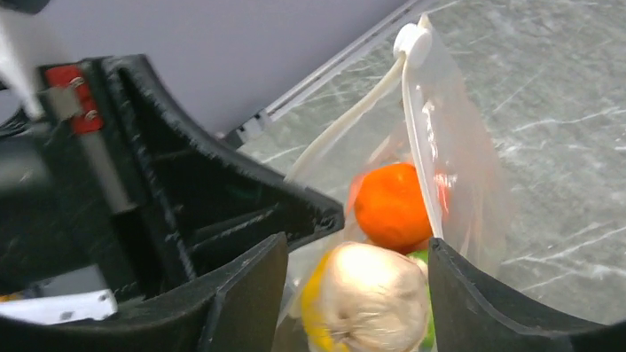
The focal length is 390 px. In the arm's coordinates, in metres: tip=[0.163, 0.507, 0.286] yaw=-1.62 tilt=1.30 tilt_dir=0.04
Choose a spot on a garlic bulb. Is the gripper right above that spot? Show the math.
Garlic bulb: at (372, 291)
Going straight down, the gripper lands at: (448, 319)
Gap right in the picture ≈ -0.029 m
Gap up in the picture ≈ 0.003 m
Picture right, in the arm's axes = (cos(yaw), sin(yaw)) = (cos(-1.62), sin(-1.62)) = (-0.049, -0.999)
Picture up, in the arm's axes = (-sin(yaw), cos(yaw)) = (0.999, -0.049)
Move = gap right × picture right + gap up × picture up = -0.029 × (-0.049, -0.999) + 0.003 × (0.999, -0.049) = (0.004, 0.029) m
New position = tip + move = (0.163, 0.507) + (0.004, 0.029) = (0.167, 0.536) m
Length of the move = √(0.004² + 0.029²) = 0.029 m
Lined up (within 0.02 m)? 0.029 ≥ 0.02, so no
